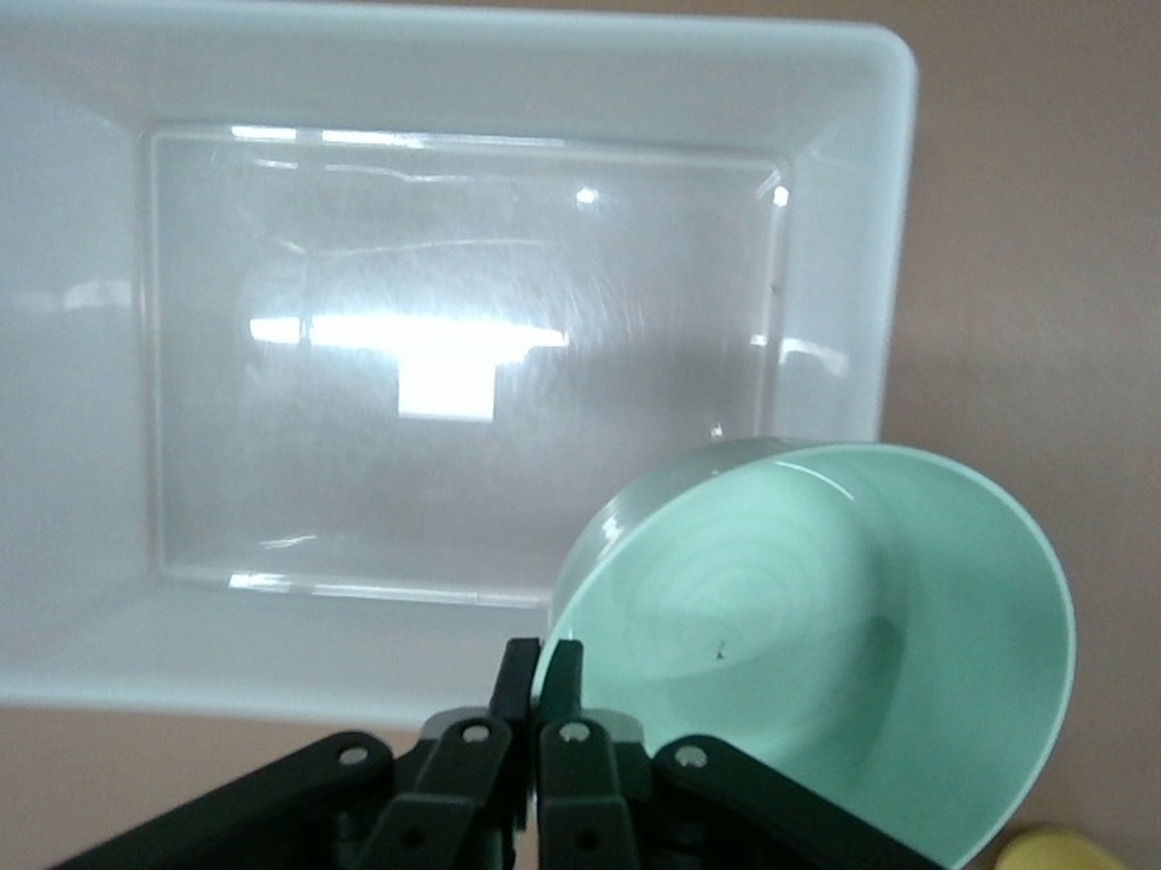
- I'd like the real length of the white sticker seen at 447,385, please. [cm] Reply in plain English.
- Approximately 4.5 cm.
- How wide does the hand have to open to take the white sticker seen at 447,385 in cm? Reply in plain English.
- About 2.8 cm, judging by the image.
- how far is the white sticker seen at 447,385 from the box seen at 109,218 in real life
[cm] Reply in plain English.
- About 16.1 cm apart.
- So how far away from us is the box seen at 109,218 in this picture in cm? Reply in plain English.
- Estimated at 30.3 cm.
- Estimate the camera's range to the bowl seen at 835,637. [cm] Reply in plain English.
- Maybe 19.8 cm.
